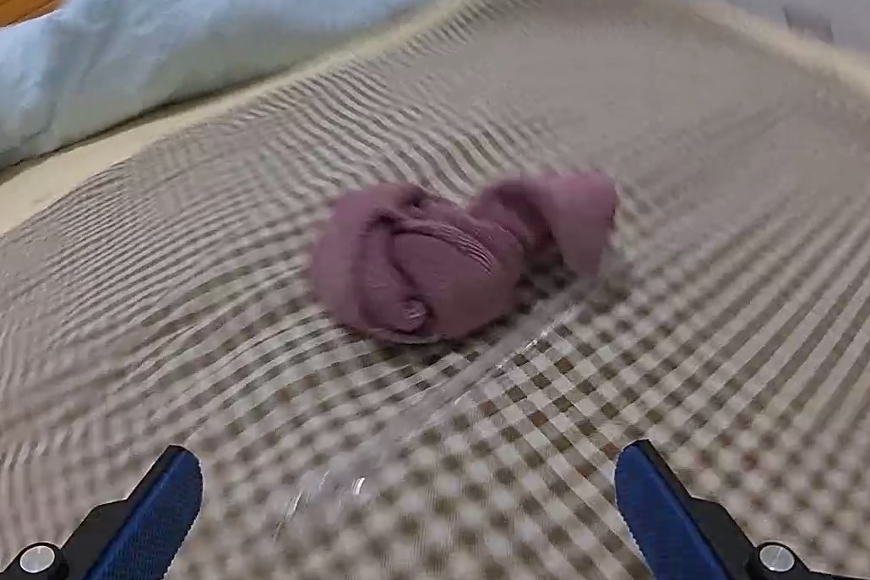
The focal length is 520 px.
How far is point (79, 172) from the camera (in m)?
0.55
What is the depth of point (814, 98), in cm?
36.5
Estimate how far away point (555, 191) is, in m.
0.21
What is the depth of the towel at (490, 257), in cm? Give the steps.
True size ≈ 12.4 cm
Endpoints: (310, 269), (603, 251)
Size in pixels = sqrt((603 - 310)^2 + (269 - 251)^2) = 294 px
Depth = focal length * true size / size in pixels = 520 * 12.4 / 294 = 21.9 cm
